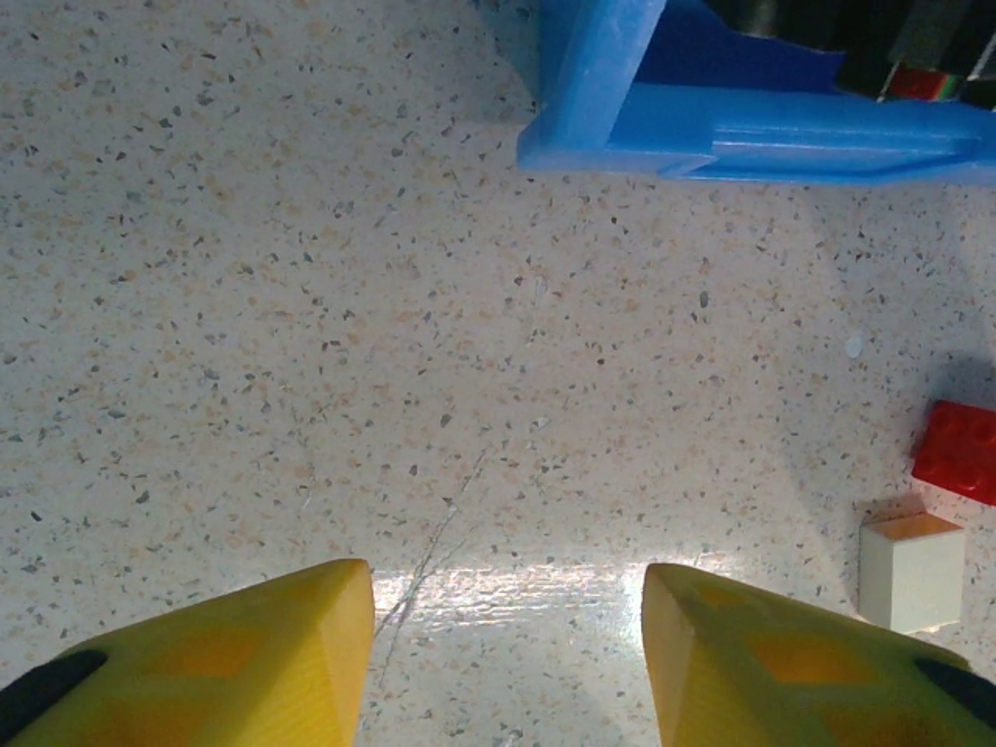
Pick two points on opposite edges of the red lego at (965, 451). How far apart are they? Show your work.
Real span ≈ 3.0 cm
Edges: (952, 490), (981, 409)
Apparent span = sqrt((981 - 952)^2 + (490 - 409)^2) = 86 px
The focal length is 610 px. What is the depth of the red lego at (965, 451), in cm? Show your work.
Distance from the camera = focal length * real span / apparent span = 610 * 3.0 / 86 = 21.3 cm
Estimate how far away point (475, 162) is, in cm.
18.1
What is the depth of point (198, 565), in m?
0.183
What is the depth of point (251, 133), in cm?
16.8
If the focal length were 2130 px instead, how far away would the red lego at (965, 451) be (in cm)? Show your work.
Distance from the camera = focal length * real span / apparent span = 2130 * 3.0 / 86 = 74.3 cm
